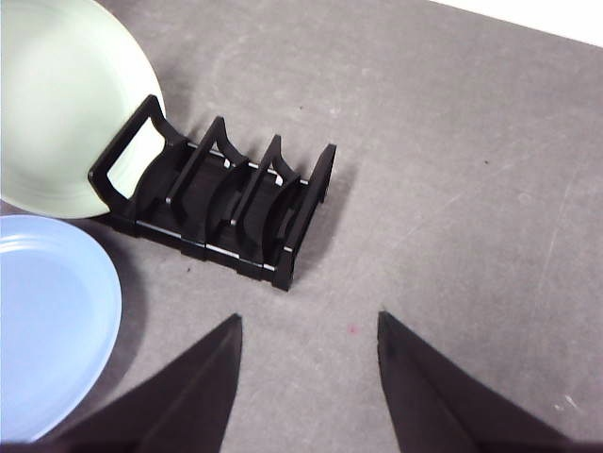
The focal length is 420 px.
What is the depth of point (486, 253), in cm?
42.9
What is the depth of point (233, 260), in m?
0.39
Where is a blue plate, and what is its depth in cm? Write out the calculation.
Position in the image: (59, 290)
Opposite edges: (60, 222), (60, 420)
Apparent size = 420 - 222 = 198 px
Real size: about 16.1 cm
Distance = focal length * real size / apparent size = 420 * 16.1 / 198 = 34.2 cm
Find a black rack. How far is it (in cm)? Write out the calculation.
Position in the image: (179, 197)
Opposite edges: (107, 145), (310, 217)
Apparent size = sqrt((310 - 107)^2 + (217 - 145)^2) = 215 px
Real size: about 18.0 cm
Distance = focal length * real size / apparent size = 420 * 18.0 / 215 = 35.2 cm
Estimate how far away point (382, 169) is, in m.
0.47
